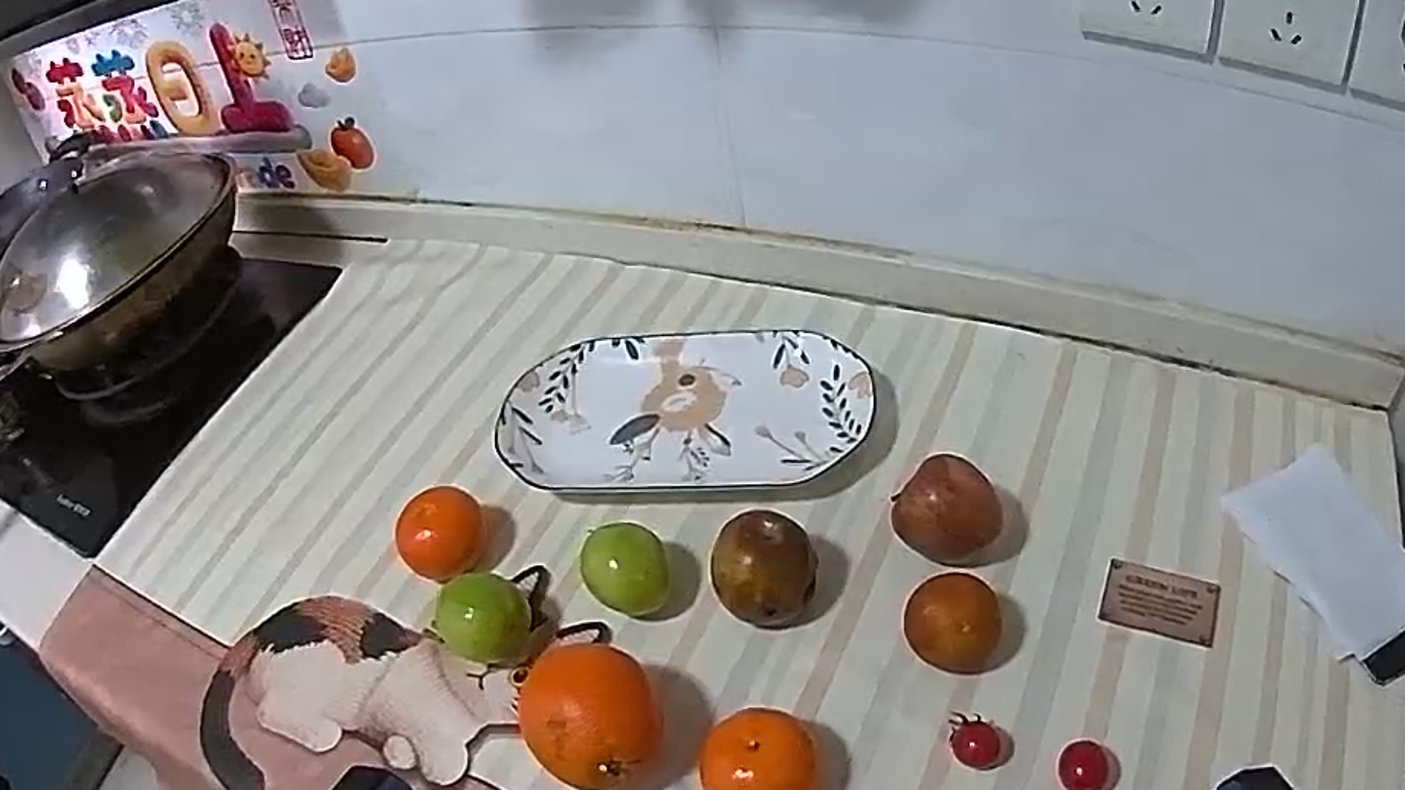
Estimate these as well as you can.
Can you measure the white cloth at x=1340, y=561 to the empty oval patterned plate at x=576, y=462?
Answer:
52.3 cm.
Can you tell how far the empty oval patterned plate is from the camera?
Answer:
65.7 cm.
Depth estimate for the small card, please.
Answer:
55.1 cm.
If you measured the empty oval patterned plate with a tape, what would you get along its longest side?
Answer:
28.1 cm.
